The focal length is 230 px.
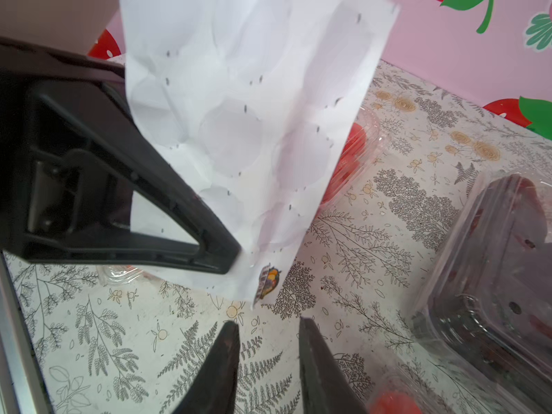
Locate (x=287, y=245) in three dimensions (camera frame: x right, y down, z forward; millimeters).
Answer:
(5, 15, 100)

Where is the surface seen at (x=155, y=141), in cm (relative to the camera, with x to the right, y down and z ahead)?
(-4.2, -2.1, 7.8)

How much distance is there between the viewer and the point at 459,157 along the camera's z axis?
37.7cm

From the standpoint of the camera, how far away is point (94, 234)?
8.8 centimetres

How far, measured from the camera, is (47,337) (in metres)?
0.210

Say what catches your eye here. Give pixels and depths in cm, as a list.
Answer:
- white sticker sheet [244, 126]: 7.2 cm
- coloured sticker [268, 280]: 10.9 cm

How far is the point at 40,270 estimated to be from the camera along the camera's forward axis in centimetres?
24.0

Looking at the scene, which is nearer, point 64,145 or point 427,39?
point 64,145

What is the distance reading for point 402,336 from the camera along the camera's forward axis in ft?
0.774

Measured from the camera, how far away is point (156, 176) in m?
0.076

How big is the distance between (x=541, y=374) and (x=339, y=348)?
0.429 ft

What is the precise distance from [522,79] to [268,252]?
0.593 metres

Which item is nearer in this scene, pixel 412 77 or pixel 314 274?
pixel 314 274

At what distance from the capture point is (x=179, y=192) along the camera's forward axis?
0.263ft

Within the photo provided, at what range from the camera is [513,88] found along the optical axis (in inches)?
17.27

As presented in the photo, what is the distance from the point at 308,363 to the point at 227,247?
4.6 cm

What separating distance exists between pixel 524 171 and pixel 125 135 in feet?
1.723

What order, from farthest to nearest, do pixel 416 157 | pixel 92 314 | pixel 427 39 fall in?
pixel 427 39 > pixel 416 157 > pixel 92 314
